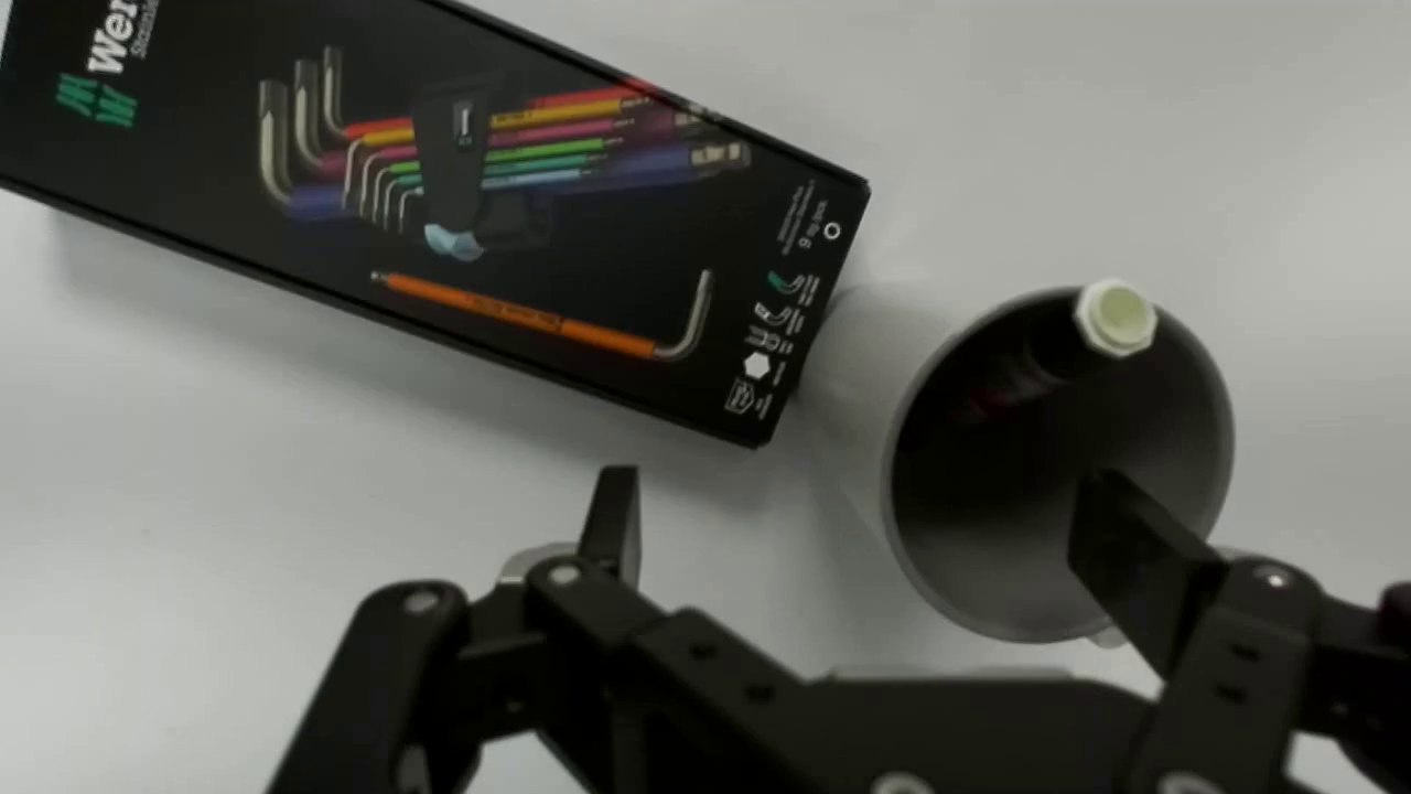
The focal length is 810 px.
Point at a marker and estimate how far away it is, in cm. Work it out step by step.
Pixel: (1102, 321)
Edges: (1035, 323), (1064, 386)
Span in pixels = √((1064 - 1035)² + (386 - 323)²) = 69 px
Physical span ≈ 1.5 cm
Depth = focal length · physical span / span in pixels = 810 · 1.5 / 69 = 17.6 cm
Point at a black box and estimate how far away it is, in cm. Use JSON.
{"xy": [518, 221], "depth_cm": 24.4}
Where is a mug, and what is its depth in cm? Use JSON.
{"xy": [871, 364], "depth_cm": 20.5}
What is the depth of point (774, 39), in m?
0.277
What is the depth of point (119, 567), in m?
0.288
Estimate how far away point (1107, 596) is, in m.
0.147
